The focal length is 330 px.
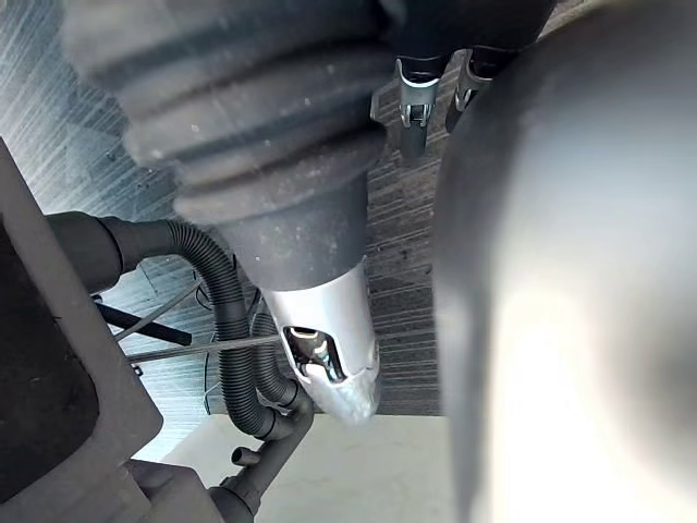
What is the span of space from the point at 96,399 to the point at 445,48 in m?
0.32

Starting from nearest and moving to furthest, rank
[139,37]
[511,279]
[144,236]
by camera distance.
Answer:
[139,37] → [511,279] → [144,236]

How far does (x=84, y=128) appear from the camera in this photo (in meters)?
0.97

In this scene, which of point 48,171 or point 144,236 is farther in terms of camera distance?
point 48,171

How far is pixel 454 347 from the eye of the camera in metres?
0.06

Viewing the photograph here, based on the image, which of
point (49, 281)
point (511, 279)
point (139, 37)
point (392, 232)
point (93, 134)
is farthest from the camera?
point (93, 134)

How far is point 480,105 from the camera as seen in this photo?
64 mm

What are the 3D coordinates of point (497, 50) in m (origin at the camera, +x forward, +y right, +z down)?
(0.069, 0.033, -0.047)

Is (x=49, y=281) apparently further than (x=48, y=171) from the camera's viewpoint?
No

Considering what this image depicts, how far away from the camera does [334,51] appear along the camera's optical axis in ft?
0.12

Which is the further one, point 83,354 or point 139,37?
point 83,354

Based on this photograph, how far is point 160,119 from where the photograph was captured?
0.03 meters

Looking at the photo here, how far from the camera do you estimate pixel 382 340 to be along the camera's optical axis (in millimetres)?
784

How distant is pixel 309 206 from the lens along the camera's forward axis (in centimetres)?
3.9

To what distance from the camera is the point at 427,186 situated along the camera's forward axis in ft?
2.08

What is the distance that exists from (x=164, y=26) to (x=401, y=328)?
0.76 metres

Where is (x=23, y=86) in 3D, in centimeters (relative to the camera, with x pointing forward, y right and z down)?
(103.9, -103.0, -60.4)

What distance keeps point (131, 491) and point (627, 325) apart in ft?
1.13

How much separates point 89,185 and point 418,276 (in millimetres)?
1066

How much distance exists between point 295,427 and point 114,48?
692mm

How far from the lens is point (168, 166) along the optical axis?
0.119 ft

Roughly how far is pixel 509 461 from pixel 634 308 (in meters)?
0.03

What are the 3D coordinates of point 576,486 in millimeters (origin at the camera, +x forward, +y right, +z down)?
(41, 30, 27)
